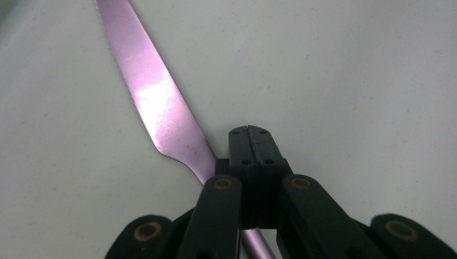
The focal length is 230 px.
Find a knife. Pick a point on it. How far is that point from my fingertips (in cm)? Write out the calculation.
Where the fingertips would meet: at (249, 142), depth ≈ 11.2 cm
Knife: at (156, 108), depth ≈ 11.0 cm
Forward = object depth - fingertip depth = 11.0 - 11.2 = -0.2 cm
Right of the fingertips ≈ -4.4 cm
Down from the fingertips ≈ -1.6 cm
Distance = √(forward² + right² + down²) = √((-0.2)² + (-4.4)² + (-1.6)²) = 4.7 cm
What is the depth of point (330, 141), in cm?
12.4
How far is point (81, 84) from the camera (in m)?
0.106
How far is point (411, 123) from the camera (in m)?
0.133
